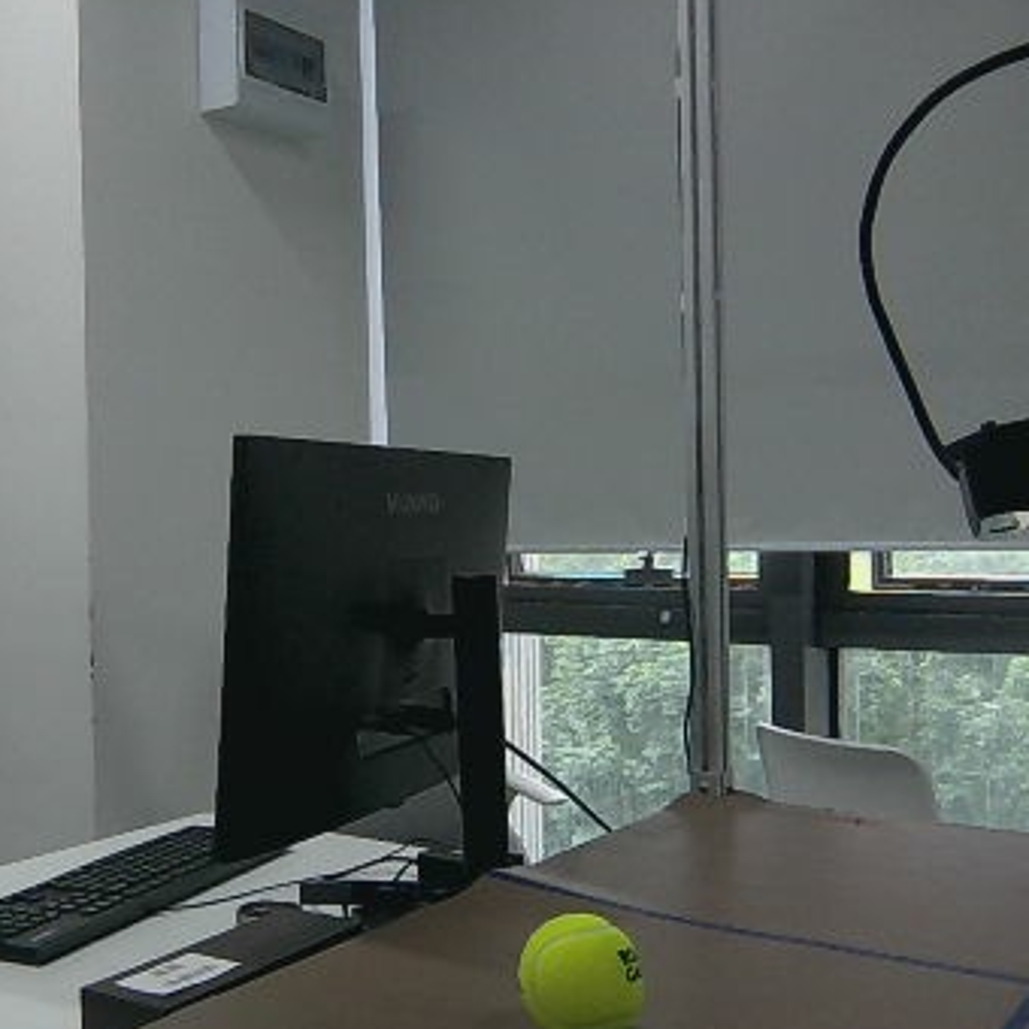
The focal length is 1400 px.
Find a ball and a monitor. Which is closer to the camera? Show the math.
Ball: pixel (579, 973), depth ≈ 73.5 cm
Monitor: pixel (364, 549), depth ≈ 118.3 cm
Comparison: 73.5 < 118.3
Answer: ball
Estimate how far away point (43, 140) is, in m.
2.407
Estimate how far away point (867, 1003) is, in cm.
80.9
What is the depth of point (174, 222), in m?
2.537
